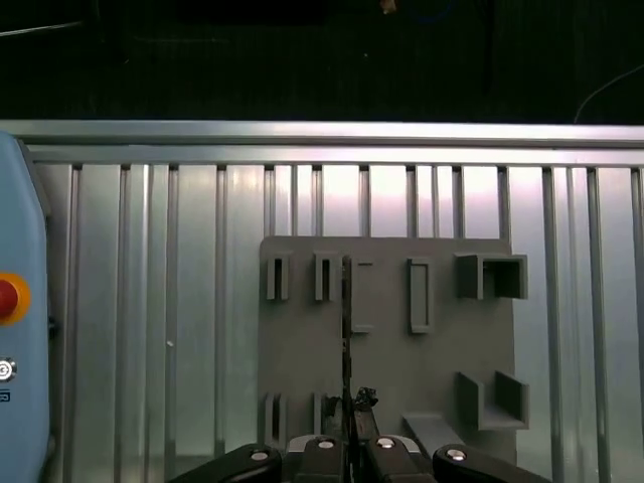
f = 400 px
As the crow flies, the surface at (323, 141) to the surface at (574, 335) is 26.7 cm.
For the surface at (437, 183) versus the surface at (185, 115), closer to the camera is the surface at (437, 183).
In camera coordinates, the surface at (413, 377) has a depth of 32.0 cm.
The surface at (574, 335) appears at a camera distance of 33.3 cm.
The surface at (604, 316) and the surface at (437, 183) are 18.1 cm apart.
